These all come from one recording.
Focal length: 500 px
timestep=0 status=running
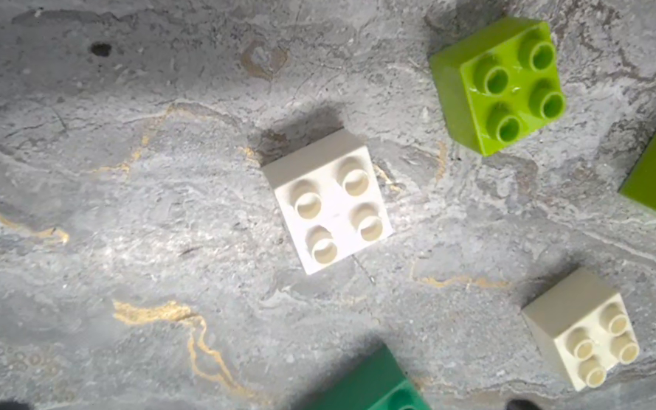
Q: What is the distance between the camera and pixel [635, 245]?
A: It's roughly 0.235 m from the lens.
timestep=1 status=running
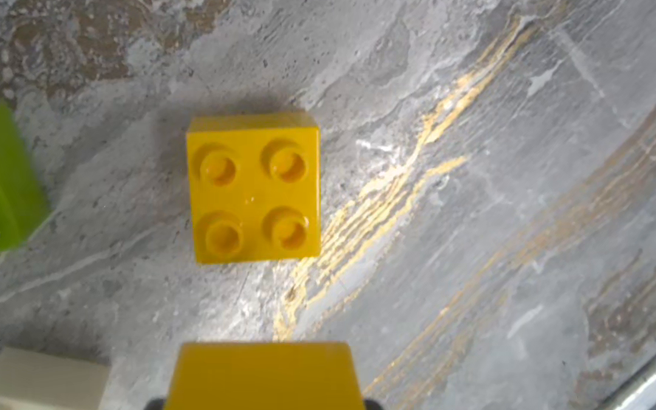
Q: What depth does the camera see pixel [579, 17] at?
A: Close to 0.136 m.
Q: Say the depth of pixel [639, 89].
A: I'd estimate 0.146 m.
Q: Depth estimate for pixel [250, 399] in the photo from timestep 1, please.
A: It's roughly 0.079 m from the lens.
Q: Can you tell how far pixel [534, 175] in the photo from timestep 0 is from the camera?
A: That's 0.205 m.
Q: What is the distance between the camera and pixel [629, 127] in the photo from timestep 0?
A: Looks like 0.211 m.
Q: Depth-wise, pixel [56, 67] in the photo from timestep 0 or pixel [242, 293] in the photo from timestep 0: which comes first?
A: Going with pixel [56, 67] in the photo from timestep 0.
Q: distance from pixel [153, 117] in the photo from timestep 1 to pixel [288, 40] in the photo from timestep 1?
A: 0.040 m
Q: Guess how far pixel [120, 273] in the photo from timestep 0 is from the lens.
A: It's roughly 0.165 m from the lens.
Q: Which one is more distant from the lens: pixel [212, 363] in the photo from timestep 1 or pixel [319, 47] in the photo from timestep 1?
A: That's pixel [319, 47] in the photo from timestep 1.
